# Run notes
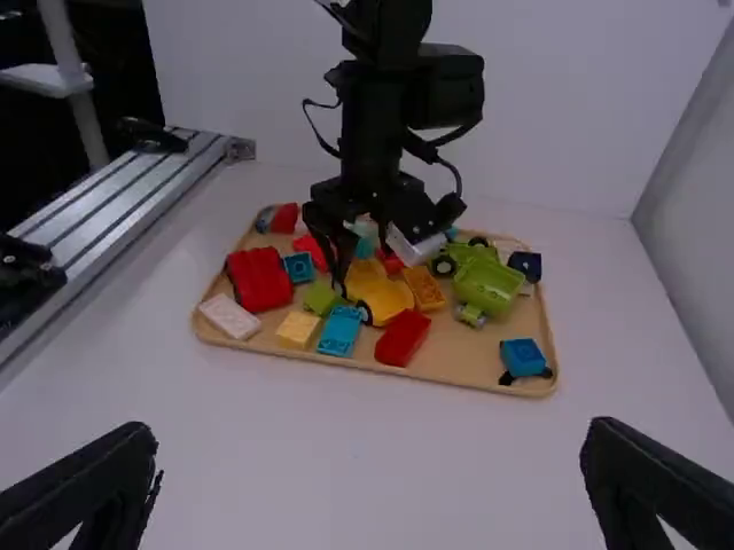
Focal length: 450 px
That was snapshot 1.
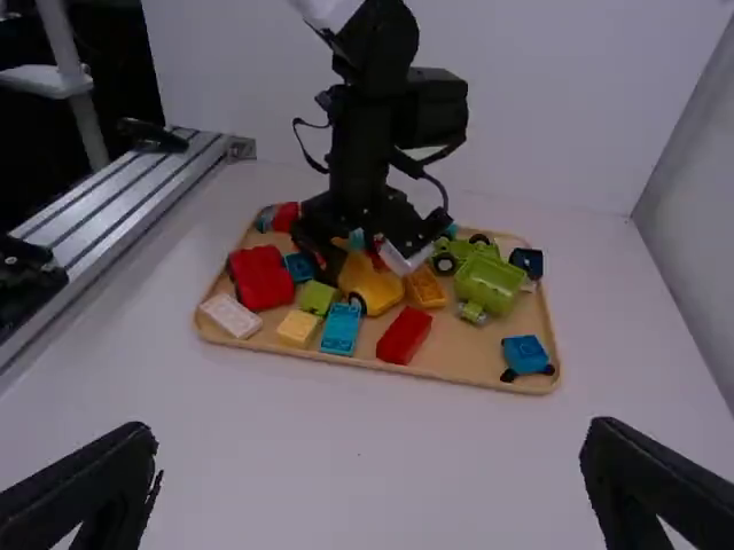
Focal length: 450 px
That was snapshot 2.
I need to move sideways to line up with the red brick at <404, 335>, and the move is 1.3 inches to the right.
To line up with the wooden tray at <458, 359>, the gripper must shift right.
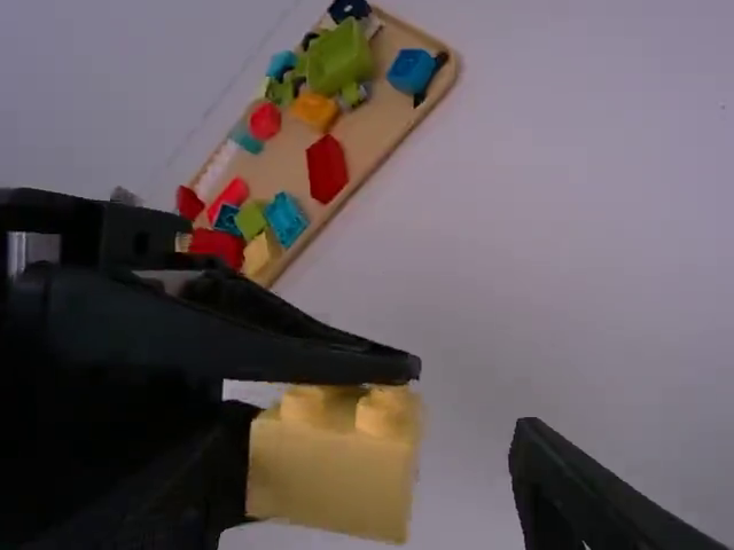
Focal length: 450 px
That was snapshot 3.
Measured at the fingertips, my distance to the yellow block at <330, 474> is 0.4 inches.
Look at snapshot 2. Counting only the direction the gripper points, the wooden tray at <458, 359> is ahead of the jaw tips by 12.1 inches.
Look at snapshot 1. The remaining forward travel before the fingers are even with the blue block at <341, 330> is 12.3 inches.
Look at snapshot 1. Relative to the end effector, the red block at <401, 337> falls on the right.
